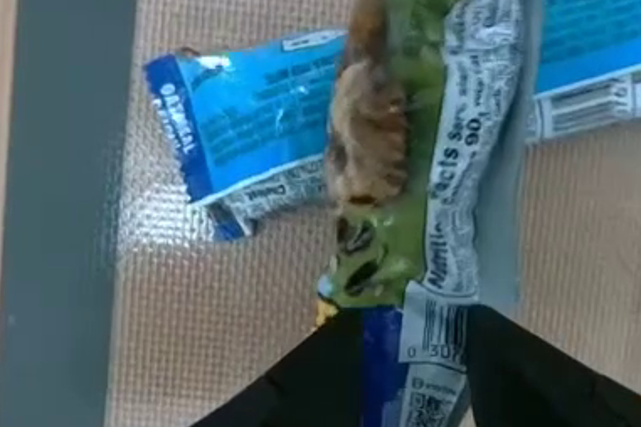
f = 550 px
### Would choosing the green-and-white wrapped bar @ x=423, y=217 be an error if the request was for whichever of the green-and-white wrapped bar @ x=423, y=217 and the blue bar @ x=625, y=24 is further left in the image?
no

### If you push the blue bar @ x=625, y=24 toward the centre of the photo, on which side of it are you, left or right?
right

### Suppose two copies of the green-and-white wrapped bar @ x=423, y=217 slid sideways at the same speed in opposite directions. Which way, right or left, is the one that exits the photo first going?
right

